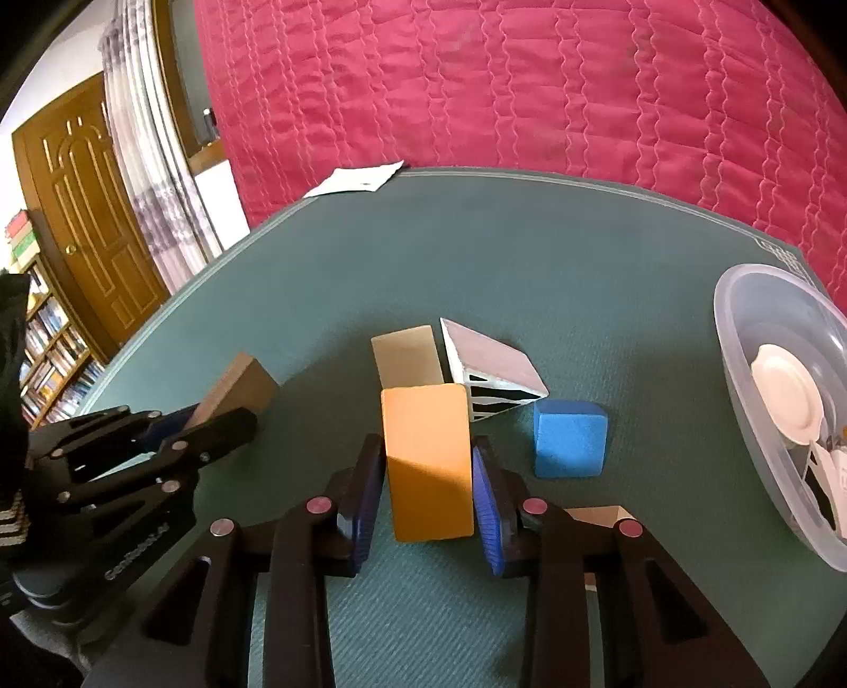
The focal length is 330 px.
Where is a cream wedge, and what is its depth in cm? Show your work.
Location: (407, 355)
Edge pixels: (376, 367), (437, 353)
Apparent size = sqrt((437 - 376)^2 + (367 - 353)^2) = 63 px
True size ≈ 3.0 cm
Distance from the camera = focal length * true size / apparent size = 330 * 3.0 / 63 = 15.7 cm
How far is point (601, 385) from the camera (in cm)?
14.6
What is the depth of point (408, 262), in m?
0.254
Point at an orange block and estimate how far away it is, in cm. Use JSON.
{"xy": [427, 459], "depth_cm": 10.6}
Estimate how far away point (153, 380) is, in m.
0.215
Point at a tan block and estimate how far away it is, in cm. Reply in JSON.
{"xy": [597, 515], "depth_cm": 9.2}
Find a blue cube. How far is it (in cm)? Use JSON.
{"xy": [569, 438], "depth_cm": 11.7}
